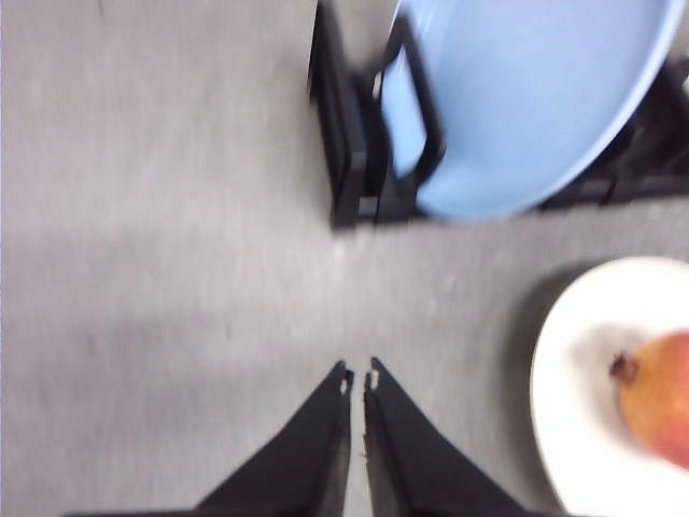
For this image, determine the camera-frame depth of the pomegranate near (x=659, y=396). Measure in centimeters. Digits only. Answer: 26.5
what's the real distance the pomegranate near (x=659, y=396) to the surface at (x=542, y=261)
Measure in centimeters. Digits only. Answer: 11.8
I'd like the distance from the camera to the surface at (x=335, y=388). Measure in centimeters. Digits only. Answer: 10.7
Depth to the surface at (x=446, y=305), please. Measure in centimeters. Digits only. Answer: 32.4
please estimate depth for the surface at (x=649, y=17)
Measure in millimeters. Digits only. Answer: 204
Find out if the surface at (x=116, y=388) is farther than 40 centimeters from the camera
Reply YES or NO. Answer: NO.
